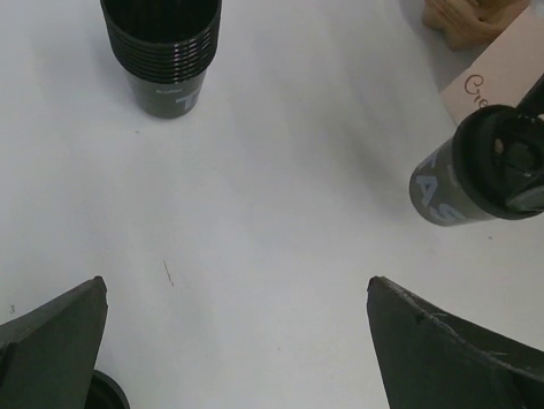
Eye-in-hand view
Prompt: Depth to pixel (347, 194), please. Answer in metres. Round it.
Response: 0.47 m

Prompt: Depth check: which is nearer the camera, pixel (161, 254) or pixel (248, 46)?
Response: Pixel (161, 254)

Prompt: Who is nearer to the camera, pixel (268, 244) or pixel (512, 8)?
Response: Pixel (268, 244)

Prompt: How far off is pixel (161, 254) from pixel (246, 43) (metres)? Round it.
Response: 0.25 m

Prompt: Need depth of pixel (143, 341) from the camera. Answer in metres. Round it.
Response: 0.39 m

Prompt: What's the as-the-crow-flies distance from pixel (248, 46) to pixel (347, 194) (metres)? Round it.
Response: 0.19 m

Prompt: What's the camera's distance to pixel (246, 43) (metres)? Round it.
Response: 0.50 m

